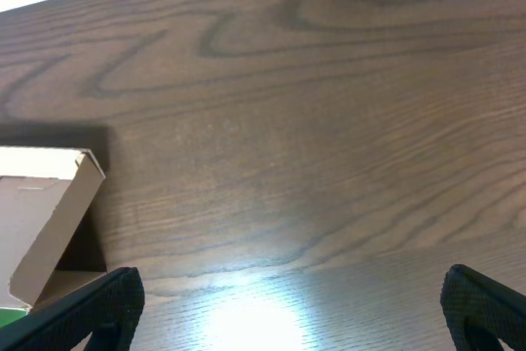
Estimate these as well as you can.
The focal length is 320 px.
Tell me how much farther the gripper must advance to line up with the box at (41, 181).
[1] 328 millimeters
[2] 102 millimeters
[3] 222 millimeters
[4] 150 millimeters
[3] 222 millimeters
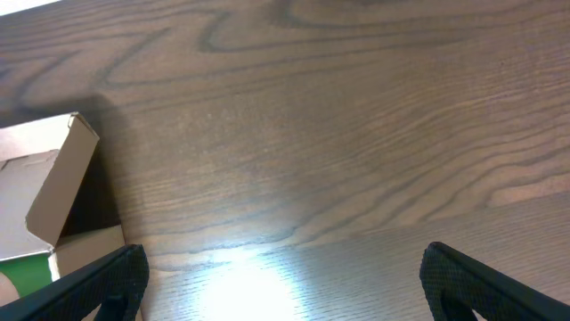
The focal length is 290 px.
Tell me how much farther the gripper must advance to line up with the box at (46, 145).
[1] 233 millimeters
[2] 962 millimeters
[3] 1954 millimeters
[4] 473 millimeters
[1] 233 millimeters
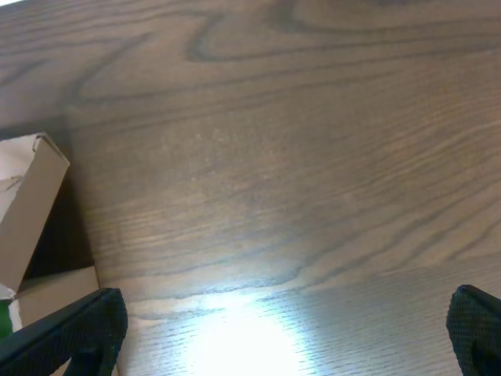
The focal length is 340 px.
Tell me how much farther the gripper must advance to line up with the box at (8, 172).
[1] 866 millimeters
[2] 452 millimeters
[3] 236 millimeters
[3] 236 millimeters
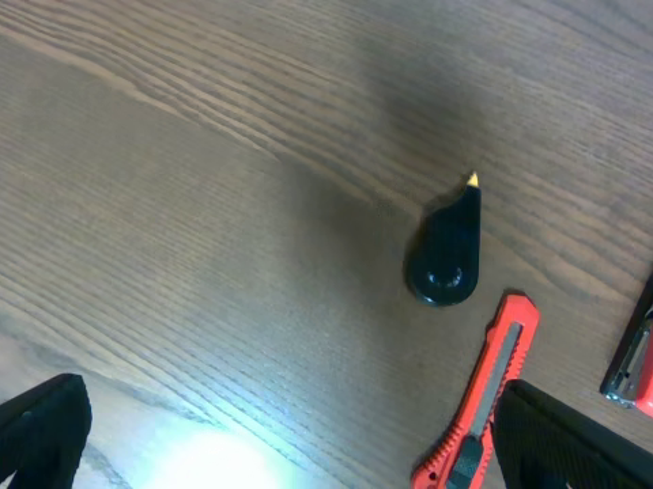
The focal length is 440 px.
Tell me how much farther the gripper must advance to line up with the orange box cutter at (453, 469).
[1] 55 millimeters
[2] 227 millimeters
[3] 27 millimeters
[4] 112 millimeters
[4] 112 millimeters
